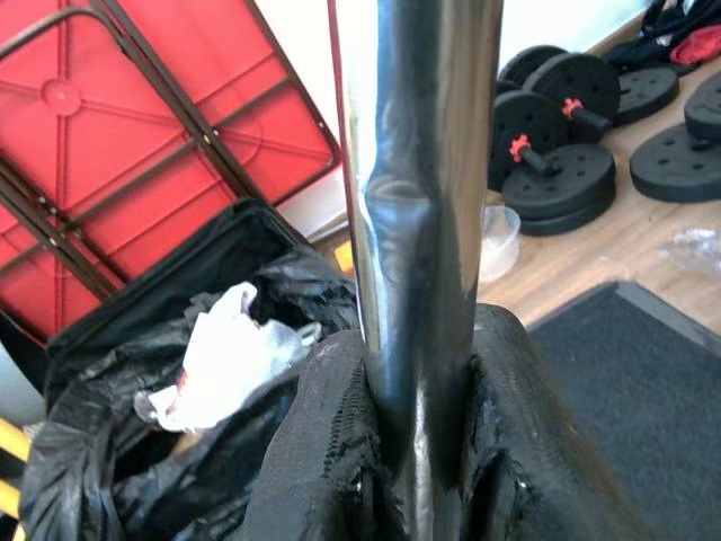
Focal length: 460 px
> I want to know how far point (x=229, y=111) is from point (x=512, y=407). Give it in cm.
106.6 cm
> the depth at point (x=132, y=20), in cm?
85.9 cm
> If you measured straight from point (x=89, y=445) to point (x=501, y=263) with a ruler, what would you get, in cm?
70.7 cm
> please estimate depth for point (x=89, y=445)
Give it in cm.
60.9 cm
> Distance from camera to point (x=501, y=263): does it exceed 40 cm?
yes
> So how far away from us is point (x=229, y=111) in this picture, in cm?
101.4 cm
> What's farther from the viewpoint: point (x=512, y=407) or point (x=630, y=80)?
point (x=630, y=80)
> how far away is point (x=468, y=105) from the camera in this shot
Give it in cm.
7.8 cm
